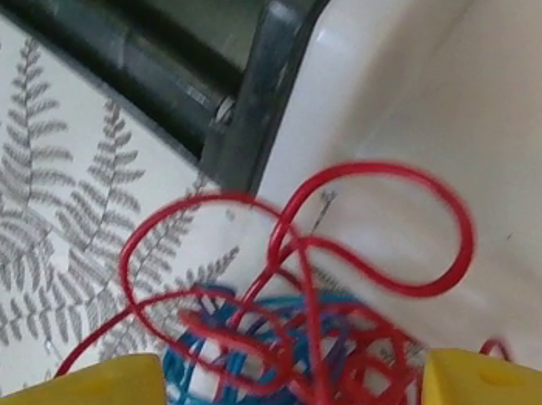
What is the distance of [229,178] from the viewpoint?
140mm

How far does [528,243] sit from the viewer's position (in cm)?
15.9

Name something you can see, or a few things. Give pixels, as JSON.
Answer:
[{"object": "cables", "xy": [282, 373]}]

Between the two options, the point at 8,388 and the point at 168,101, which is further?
the point at 8,388

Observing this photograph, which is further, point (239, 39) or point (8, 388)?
point (8, 388)

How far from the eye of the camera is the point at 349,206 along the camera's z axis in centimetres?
17.0

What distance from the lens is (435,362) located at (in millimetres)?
87

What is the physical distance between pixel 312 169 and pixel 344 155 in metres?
0.010

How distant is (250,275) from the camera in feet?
0.582

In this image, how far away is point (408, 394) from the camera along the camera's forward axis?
166 millimetres

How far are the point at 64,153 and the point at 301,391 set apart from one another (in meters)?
0.102

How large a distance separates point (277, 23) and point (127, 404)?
0.061 metres

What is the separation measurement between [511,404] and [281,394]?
97 millimetres

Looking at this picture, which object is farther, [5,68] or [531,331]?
[5,68]

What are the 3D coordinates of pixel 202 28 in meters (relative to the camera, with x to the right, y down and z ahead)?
(-0.021, -0.052, 0.177)

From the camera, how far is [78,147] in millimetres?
189

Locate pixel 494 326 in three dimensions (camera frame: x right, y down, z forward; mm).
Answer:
(59, 33, 162)

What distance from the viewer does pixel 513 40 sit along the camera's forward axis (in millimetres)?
157
